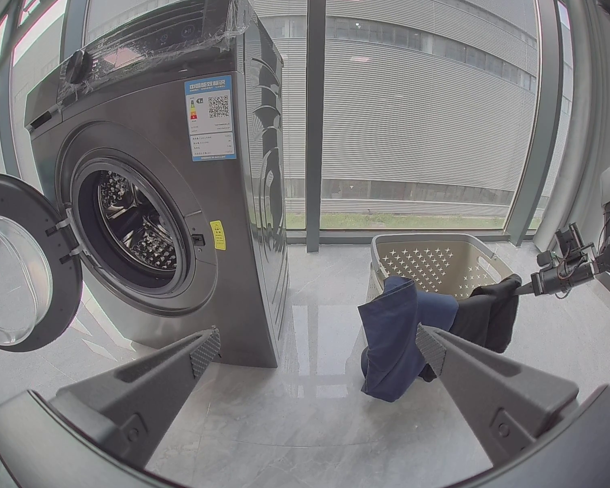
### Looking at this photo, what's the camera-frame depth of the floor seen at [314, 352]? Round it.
65 centimetres

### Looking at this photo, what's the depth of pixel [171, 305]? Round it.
46 centimetres

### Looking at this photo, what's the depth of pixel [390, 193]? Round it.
111 centimetres

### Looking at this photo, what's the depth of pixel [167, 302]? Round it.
45 centimetres

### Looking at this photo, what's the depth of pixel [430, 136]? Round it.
92 centimetres

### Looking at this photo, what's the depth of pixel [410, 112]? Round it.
86 centimetres

